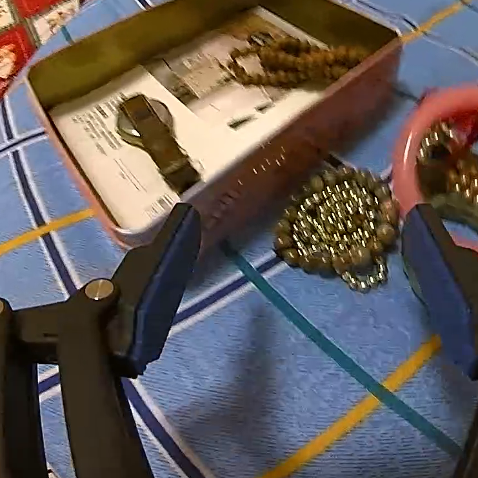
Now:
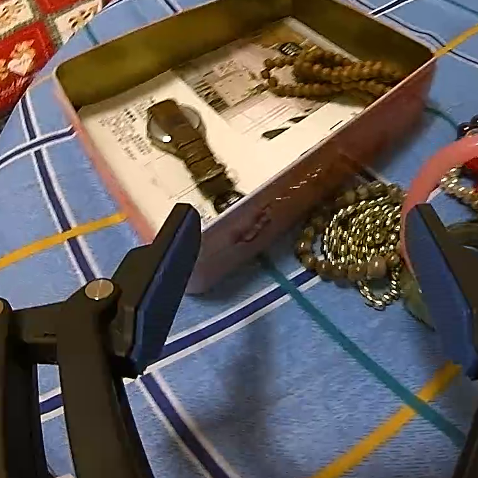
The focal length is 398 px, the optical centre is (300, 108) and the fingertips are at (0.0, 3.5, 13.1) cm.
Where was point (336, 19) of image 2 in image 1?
[304, 6]
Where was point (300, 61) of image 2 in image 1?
[266, 50]
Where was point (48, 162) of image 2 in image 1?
[24, 162]
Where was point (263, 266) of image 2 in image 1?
[226, 254]
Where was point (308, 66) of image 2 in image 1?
[273, 55]
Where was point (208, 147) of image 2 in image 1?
[174, 139]
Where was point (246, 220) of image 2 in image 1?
[204, 208]
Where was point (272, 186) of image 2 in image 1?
[230, 173]
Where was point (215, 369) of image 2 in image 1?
[179, 358]
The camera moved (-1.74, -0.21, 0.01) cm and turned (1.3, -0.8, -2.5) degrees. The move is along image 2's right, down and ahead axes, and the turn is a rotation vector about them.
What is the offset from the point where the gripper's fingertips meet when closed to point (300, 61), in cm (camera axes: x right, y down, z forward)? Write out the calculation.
Match in image 1: (266, 50)
Lens distortion: small
With the camera's turn undone = (266, 50) rotated by (-1.3, 0.8, 2.5) degrees = (274, 58)
Parallax in x = 274 - 300 = -26 px
Pixels from centre = 274 - 300 = -26 px
Depth = (focal length * move right - pixels from centre * move ahead) / parallax = (398 * (-1.74) - (-26) * 0.01) / (-26) = (-692.52 - (-0.26)) / (-26) = -692.26 / (-26) = 26.6 cm
Right of the camera = (x - centre x) * depth / focal length = (300 - 300) * 26.6 / 398 = 0.0 cm
Down from the camera = (y - centre y) * depth / focal length = (61 - 108) * 26.6 / 398 = -3.1 cm
Offset = (right, down, depth) - fingertips = (0.0, -3.1, 26.6) - (0.0, 3.5, 13.1) = (0.0, -6.6, 13.5) cm
Is that point where the fingertips would close? no
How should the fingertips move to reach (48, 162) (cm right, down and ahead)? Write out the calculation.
Match in image 1: (24, 162)
Lens distortion: too large to triangulate
Depth: about 20.4 cm
Right of the camera: about -15.3 cm
Down from the camera: about 3.3 cm
Offset = (right, down, depth) - fingertips = (-15.3, 3.3, 20.4) - (0.0, 3.5, 13.1) = (-15.3, -0.2, 7.3) cm
Is that point where the fingertips would close? no
